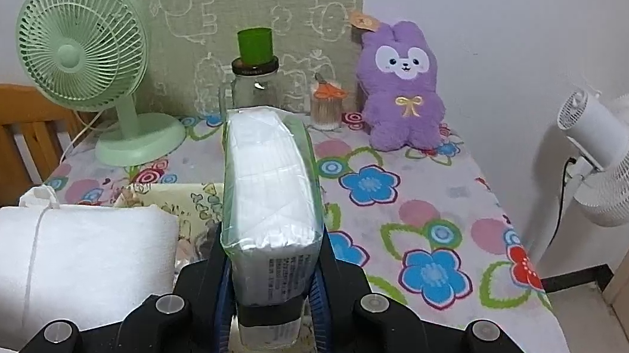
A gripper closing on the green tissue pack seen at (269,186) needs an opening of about 2.4 centimeters.
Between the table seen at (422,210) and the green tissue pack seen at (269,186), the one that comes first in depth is the green tissue pack.
